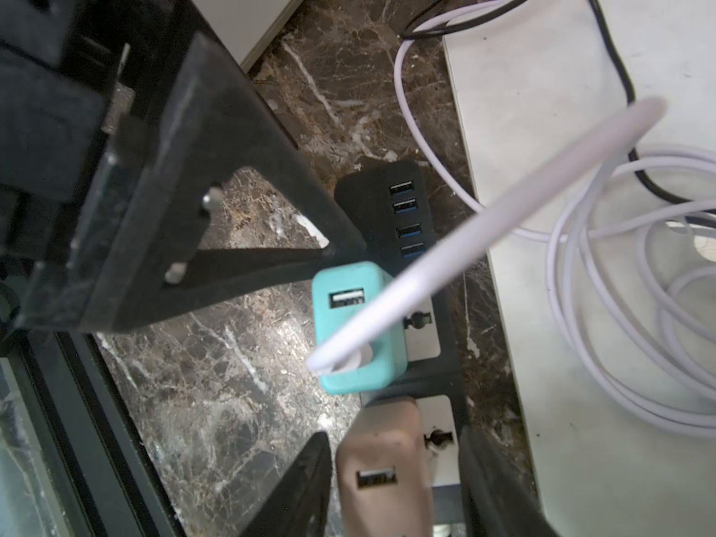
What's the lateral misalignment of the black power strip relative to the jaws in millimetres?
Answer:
left by 9
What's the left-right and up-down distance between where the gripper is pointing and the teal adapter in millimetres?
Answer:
left by 18, then up by 36
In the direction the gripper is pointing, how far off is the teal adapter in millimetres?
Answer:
31
